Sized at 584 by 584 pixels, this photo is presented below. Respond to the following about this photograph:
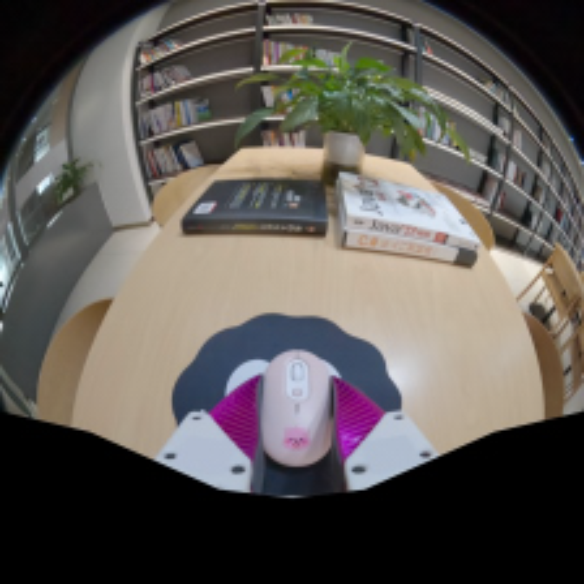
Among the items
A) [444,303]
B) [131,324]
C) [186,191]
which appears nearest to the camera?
[131,324]

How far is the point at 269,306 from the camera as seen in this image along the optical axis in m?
0.266

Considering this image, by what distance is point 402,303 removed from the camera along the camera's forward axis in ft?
0.887

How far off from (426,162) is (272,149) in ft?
5.506

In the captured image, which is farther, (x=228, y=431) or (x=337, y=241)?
(x=337, y=241)

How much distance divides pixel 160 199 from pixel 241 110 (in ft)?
4.963

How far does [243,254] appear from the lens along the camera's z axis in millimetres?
328

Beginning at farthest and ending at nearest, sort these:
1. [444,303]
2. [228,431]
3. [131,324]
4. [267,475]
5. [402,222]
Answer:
[402,222] → [444,303] → [131,324] → [267,475] → [228,431]

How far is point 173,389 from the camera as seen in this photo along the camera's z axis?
0.625 ft

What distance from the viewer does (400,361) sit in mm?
218

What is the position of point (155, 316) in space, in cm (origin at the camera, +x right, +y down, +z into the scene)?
(-17.4, 3.2, 25.1)

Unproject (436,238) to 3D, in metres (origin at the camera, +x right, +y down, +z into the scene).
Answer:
(0.233, -0.085, 0.308)

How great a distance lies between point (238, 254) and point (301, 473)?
29.0 centimetres

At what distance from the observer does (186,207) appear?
43.7 cm

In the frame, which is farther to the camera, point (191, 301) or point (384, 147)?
point (384, 147)

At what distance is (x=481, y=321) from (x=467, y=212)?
59.8cm

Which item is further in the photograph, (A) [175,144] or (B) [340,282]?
(A) [175,144]

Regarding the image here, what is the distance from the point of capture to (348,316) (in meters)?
0.257

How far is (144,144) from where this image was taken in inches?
54.88

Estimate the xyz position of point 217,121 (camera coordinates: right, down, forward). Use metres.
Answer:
(-0.571, -1.297, 1.301)

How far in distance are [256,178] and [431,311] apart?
43.0cm

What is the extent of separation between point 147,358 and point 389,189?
1.613 feet

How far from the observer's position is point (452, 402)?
0.585 feet
